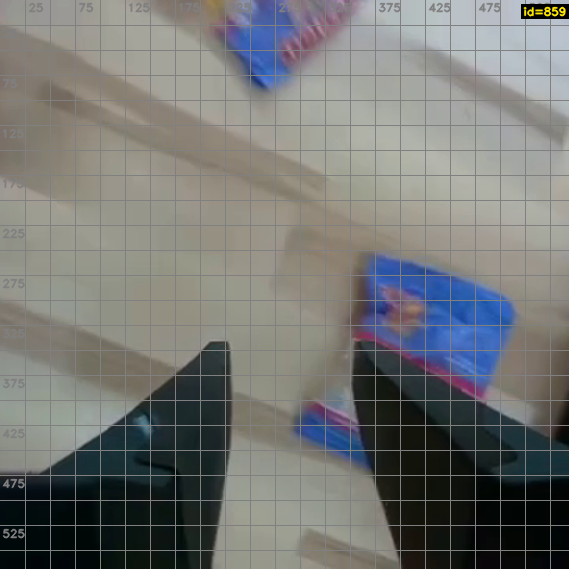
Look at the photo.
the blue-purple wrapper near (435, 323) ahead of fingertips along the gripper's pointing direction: 10.8 centimeters
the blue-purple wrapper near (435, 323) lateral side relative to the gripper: Right
